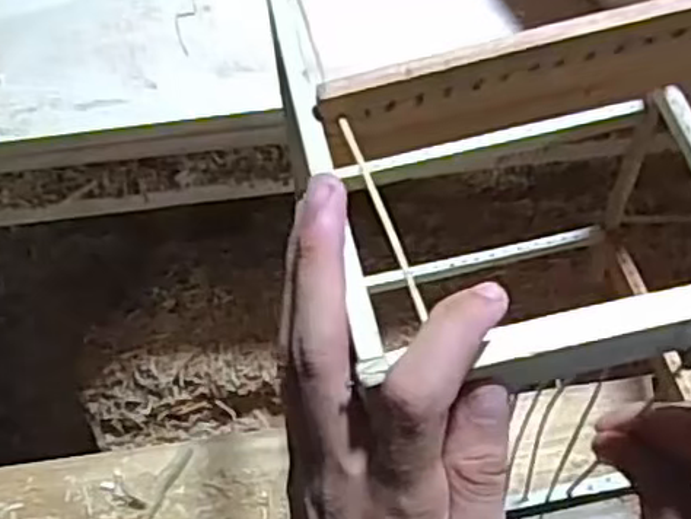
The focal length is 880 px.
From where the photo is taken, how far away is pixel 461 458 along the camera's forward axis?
25.7cm

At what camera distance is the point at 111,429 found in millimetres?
847

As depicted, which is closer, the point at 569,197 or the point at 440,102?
the point at 440,102

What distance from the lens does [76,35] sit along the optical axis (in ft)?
1.805

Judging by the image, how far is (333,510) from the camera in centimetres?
26.5

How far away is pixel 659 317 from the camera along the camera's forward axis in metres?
0.254

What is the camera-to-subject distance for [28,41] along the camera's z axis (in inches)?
21.59

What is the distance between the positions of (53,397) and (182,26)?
2.322 ft

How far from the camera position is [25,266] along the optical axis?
1072 millimetres

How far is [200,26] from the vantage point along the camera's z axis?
1.848 ft

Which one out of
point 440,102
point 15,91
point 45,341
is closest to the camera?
point 440,102

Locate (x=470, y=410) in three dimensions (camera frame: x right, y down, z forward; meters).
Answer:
(0.037, 0.045, 0.257)

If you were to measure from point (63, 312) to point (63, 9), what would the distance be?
0.627m

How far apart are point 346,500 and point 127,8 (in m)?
0.395

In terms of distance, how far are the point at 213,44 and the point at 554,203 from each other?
0.408m

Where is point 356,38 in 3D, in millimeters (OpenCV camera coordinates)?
(7, -138, 563)

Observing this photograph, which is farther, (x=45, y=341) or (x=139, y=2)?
(x=45, y=341)

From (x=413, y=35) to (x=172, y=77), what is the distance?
0.154 m

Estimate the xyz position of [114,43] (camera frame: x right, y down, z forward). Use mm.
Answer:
(-143, -133, 553)

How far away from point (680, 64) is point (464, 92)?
8.0cm

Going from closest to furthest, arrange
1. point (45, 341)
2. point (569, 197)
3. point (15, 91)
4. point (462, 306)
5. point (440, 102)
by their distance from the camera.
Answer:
point (462, 306) < point (440, 102) < point (15, 91) < point (569, 197) < point (45, 341)

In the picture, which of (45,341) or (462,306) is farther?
(45,341)

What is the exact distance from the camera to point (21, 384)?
1110 mm
